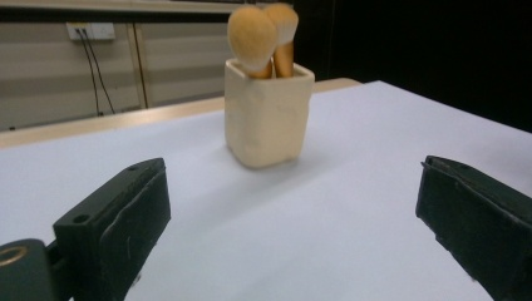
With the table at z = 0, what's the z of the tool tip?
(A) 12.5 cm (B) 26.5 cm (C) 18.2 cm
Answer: (A)
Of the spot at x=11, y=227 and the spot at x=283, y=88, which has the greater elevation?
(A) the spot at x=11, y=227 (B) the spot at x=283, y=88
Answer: (B)
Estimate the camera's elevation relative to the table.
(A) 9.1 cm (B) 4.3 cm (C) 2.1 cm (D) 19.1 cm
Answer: (D)
